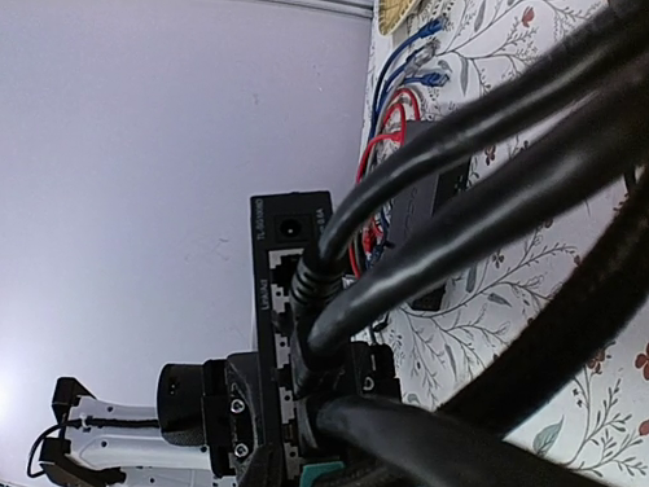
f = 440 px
As far as I can tell, the spot at pixel (123, 365) is 28.3 inches from the camera.
From the spot at pixel (48, 56) to the spot at pixel (608, 404) it is 34.7 inches.
From the viewpoint of this photo, the spot at pixel (283, 13) is 27.8 inches away.
Taking depth into account, the spot at pixel (283, 13) and the spot at pixel (280, 228) are 27.7 inches apart.
